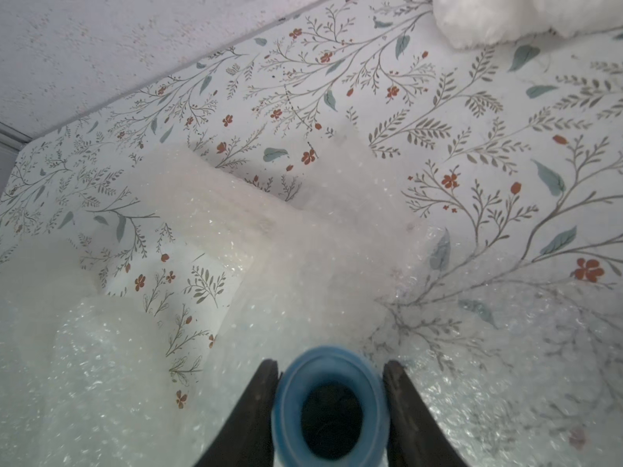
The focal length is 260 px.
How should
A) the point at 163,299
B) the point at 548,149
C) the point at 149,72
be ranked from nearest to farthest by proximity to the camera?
the point at 548,149 → the point at 163,299 → the point at 149,72

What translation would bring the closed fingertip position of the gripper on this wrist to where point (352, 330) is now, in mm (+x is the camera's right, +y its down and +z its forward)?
(26, 24, 114)

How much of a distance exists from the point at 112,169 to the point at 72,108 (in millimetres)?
264

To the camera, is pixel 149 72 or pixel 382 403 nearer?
pixel 382 403

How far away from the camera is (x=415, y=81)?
26.0 centimetres

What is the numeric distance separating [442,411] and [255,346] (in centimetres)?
15.4

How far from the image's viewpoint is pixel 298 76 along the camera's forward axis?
329mm

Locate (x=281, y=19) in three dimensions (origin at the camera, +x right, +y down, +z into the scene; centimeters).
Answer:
(-4.6, -31.5, 41.1)

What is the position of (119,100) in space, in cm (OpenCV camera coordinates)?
(-33.7, -22.0, 48.4)

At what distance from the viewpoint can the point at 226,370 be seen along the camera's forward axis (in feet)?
0.795

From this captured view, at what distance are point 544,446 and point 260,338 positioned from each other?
0.207 metres

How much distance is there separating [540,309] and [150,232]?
0.398 meters

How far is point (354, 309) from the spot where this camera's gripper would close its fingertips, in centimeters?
12.2

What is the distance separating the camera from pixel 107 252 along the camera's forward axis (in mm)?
360

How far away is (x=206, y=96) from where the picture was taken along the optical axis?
0.389 m

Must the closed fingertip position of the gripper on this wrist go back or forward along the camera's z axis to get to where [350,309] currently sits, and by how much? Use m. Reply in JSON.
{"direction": "forward", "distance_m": 0.120}

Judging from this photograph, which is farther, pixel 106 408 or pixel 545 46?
pixel 545 46

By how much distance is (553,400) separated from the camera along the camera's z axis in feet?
0.493

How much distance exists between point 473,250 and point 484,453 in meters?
0.122

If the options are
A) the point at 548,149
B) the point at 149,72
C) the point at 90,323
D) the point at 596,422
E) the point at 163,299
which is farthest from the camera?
the point at 149,72

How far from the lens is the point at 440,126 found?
9.22 inches

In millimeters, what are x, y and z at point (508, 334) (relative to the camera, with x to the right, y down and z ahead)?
(135, 64, 169)

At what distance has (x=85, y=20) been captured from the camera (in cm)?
42.1

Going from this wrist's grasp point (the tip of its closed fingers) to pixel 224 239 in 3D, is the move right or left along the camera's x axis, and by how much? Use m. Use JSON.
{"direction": "left", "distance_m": 0.077}

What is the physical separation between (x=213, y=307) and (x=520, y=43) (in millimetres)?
378

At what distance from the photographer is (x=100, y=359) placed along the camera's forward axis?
0.679 ft

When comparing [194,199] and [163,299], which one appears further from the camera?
[163,299]
